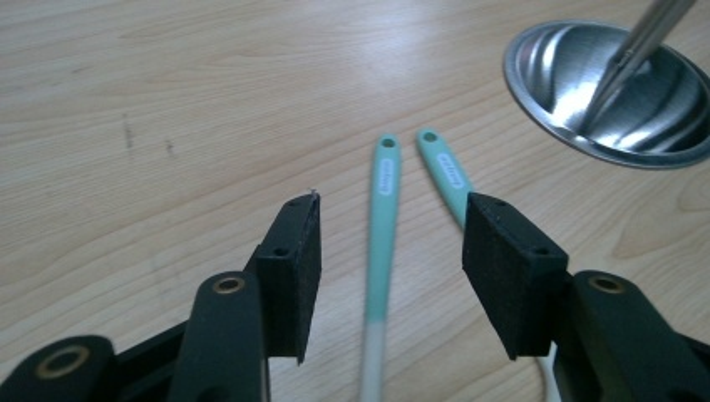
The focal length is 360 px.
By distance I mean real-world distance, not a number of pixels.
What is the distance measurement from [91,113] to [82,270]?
10.8 cm

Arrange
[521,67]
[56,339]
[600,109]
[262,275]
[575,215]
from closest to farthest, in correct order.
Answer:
[262,275], [56,339], [575,215], [600,109], [521,67]

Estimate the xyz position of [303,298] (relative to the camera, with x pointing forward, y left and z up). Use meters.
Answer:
(0.079, 0.011, -0.021)

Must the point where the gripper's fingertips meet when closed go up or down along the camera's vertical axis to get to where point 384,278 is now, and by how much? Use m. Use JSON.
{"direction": "down", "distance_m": 0.029}

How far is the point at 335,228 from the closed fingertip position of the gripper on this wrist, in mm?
77

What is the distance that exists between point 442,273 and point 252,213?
4.01 inches

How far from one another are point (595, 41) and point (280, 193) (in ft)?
0.85

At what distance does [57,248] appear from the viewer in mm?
177

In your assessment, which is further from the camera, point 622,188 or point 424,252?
point 622,188

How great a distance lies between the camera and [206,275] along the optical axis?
172 mm

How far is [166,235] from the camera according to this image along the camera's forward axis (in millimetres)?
183

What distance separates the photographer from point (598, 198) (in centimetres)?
20.4

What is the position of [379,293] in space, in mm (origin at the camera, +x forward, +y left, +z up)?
(165, -11, -42)

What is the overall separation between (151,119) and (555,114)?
25.4 cm

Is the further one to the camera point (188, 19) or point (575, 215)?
point (188, 19)

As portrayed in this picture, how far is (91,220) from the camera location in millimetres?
185

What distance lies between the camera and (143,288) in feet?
0.55

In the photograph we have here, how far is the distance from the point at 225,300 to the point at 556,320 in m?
0.07

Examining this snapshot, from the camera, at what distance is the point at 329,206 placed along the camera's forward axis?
19.4cm

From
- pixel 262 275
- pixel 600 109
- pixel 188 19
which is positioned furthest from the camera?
pixel 188 19

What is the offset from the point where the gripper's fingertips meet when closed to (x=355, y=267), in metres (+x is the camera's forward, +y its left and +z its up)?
(0.064, 0.009, -0.025)

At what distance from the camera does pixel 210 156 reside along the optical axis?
0.688 ft

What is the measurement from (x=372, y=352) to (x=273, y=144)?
12.8cm

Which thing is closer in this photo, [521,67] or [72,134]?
[72,134]

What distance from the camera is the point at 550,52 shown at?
0.26 m

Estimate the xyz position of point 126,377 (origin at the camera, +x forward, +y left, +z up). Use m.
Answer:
(0.060, 0.038, -0.029)

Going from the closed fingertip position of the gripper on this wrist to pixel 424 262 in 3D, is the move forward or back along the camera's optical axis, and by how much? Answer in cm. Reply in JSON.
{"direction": "forward", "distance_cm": 6.6}
